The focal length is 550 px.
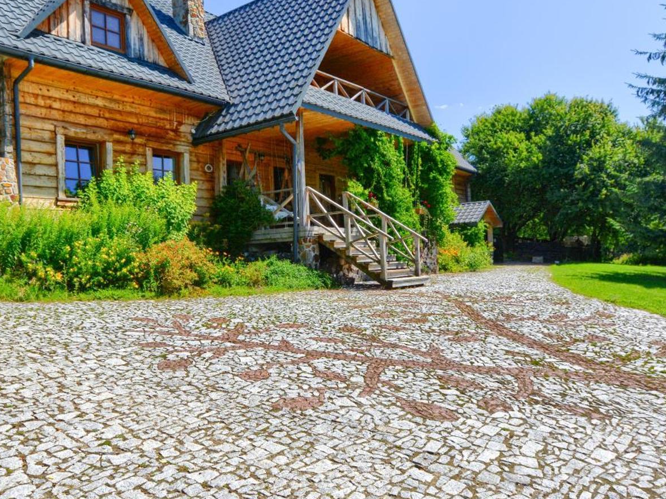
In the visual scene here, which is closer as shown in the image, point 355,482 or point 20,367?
point 355,482

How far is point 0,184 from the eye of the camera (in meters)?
10.2

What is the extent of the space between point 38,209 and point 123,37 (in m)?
5.37

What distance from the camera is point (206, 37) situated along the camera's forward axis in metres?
17.2

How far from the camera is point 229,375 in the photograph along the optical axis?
5.06 meters

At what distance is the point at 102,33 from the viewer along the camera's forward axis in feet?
41.1

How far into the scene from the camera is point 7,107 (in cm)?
1045

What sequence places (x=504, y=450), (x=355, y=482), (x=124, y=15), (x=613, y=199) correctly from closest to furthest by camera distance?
(x=355, y=482), (x=504, y=450), (x=124, y=15), (x=613, y=199)

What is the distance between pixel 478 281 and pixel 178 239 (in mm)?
9274

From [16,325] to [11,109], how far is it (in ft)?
20.4

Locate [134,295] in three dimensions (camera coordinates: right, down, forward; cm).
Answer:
(-349, 80, 927)

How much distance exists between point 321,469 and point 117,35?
12.7 meters

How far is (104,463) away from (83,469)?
0.42ft

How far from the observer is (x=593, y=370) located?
6.10 m

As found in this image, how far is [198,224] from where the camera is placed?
13.9 metres

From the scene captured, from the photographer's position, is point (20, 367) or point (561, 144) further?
point (561, 144)

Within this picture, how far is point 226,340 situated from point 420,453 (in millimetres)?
3315

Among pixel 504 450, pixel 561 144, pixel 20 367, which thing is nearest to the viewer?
pixel 504 450

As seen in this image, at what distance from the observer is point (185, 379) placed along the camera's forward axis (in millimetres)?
4854

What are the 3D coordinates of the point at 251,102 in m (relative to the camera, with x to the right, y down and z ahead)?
(-2.15, -3.80, 13.84)

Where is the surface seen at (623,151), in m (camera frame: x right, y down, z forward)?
(18.34, -6.33, 36.89)

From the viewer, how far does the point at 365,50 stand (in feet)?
57.6

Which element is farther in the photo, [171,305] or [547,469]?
[171,305]
